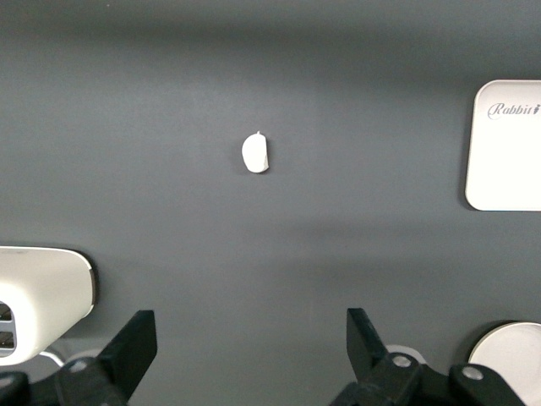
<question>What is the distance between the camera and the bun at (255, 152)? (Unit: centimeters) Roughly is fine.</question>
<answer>55 cm</answer>
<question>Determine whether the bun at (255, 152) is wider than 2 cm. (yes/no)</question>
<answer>Yes</answer>
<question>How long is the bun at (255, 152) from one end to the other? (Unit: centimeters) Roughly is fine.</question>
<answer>7 cm</answer>
